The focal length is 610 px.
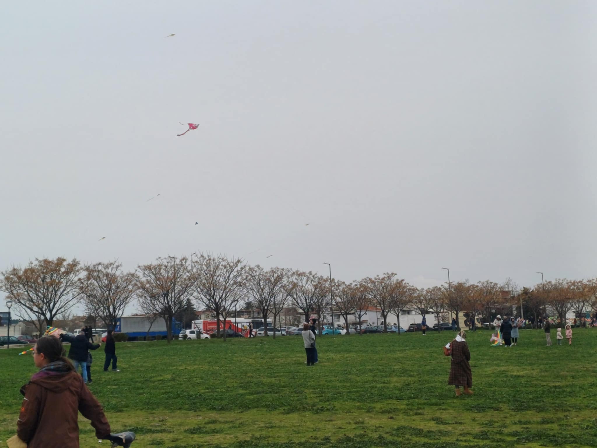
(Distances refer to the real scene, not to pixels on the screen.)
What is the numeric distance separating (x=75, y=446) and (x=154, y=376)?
608 inches

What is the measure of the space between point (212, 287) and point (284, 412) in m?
47.6

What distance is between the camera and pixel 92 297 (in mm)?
60812

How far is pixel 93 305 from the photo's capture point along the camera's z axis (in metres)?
64.1

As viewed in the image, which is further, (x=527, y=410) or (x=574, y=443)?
(x=527, y=410)

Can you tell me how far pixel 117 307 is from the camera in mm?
60719

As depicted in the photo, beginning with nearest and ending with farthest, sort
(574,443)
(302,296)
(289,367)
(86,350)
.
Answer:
(574,443)
(86,350)
(289,367)
(302,296)

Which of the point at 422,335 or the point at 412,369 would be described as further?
the point at 422,335

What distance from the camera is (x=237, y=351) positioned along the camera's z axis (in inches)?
1289

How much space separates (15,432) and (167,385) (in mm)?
6445

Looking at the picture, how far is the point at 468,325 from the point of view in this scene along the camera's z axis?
258 ft

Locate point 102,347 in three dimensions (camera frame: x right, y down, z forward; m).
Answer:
(-13.51, 8.51, 42.22)

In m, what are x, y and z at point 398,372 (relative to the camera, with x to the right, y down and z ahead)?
(2.97, 4.41, 18.20)

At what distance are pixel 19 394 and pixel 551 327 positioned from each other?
54424mm

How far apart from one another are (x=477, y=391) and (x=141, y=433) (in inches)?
301

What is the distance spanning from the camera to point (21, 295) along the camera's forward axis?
52.1 m

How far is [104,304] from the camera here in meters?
59.4

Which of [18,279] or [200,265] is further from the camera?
[200,265]

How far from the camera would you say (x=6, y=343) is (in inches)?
2672

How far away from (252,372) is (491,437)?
37.6 ft

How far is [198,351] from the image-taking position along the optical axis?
1357 inches

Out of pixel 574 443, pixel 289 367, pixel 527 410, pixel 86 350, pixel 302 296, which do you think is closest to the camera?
pixel 574 443

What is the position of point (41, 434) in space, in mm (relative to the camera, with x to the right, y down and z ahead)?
(-2049, 1677, 4895)
